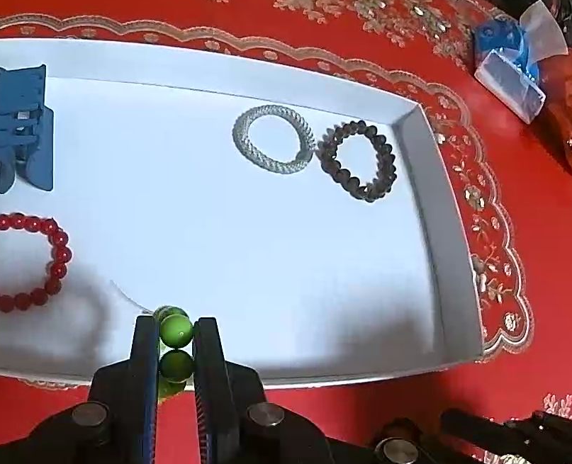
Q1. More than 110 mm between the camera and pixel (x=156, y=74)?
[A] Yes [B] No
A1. [A]

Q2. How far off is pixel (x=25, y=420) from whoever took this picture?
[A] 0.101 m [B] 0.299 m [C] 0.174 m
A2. [C]

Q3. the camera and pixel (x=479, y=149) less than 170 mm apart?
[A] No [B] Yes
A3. [A]

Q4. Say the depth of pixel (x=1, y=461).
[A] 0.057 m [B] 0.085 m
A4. [A]

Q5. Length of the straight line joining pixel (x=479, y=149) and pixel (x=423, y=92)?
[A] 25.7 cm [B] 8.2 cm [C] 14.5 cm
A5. [B]

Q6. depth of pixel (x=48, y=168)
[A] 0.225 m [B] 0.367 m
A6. [A]

